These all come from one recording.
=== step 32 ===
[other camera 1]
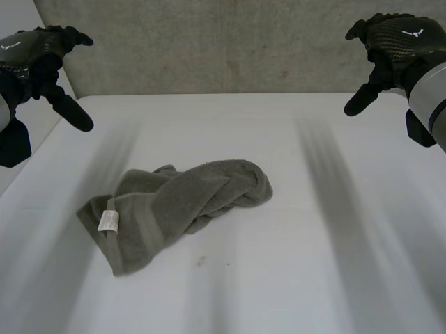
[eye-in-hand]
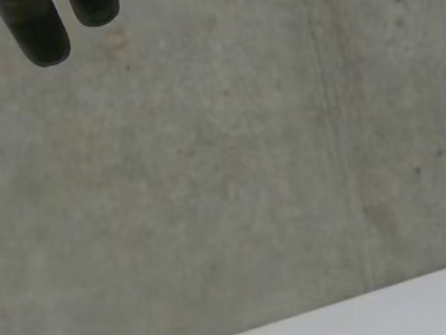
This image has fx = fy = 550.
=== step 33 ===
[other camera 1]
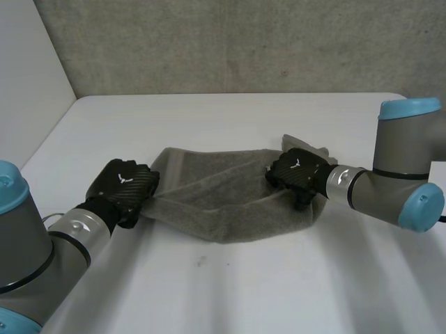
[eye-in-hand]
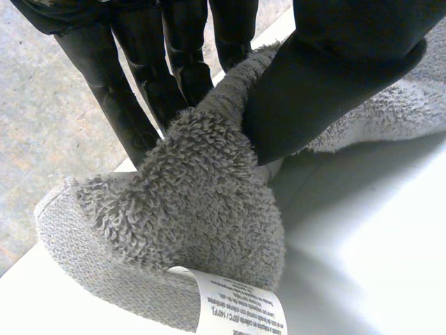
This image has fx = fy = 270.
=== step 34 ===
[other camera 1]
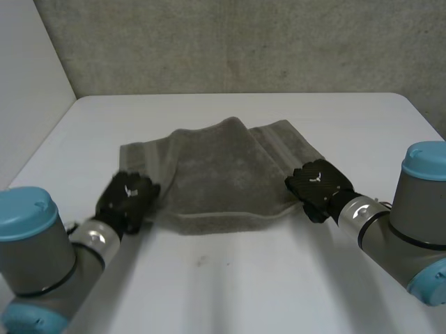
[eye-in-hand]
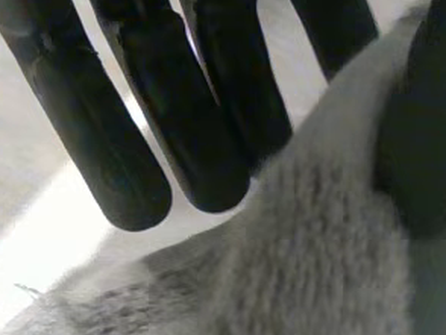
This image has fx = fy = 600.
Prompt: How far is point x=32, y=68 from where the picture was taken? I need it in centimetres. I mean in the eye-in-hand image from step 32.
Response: In camera coordinates, point x=32, y=68 has a depth of 67.1 cm.

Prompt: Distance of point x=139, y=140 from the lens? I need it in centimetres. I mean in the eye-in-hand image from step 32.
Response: The camera sees point x=139, y=140 at a depth of 69.6 cm.

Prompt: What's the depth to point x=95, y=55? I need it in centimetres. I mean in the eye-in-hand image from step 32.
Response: The distance between the camera and point x=95, y=55 comes out to 67.6 cm.

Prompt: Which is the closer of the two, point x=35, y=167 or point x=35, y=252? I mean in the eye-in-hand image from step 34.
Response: Of point x=35, y=167 and point x=35, y=252, the camera is closer to point x=35, y=252.

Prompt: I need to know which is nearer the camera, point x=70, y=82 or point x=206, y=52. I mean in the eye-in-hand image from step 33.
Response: Of point x=70, y=82 and point x=206, y=52, the shallower in depth is point x=70, y=82.

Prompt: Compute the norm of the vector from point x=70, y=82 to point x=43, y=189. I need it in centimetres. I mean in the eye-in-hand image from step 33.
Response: distance from point x=70, y=82 to point x=43, y=189 is roughly 24.8 cm

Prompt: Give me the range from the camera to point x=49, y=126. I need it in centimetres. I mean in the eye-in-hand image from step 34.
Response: From the lens, point x=49, y=126 is about 67.8 cm away.

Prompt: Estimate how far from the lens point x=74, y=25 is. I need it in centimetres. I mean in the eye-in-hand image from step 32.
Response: Relative to the camera, point x=74, y=25 sits at a depth of 66.7 cm.

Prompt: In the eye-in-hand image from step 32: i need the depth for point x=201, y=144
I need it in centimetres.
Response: The camera sees point x=201, y=144 at a depth of 70.5 cm.

